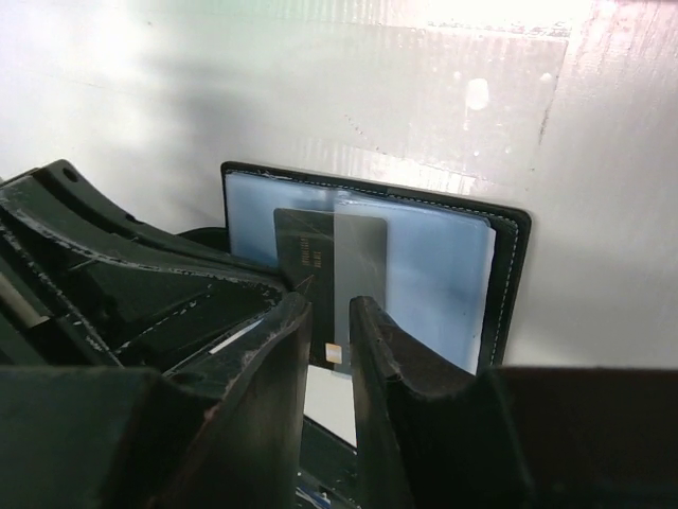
camera range to the spot at pixel x=500, y=180: 15.2 centimeters
the spot at pixel x=420, y=229 observed depth: 16.8 centimeters
the spot at pixel x=540, y=108 distance from lens: 13.8 centimeters
distance from the spot at pixel x=322, y=310 to the spot at pixel x=632, y=199: 13.3 centimeters
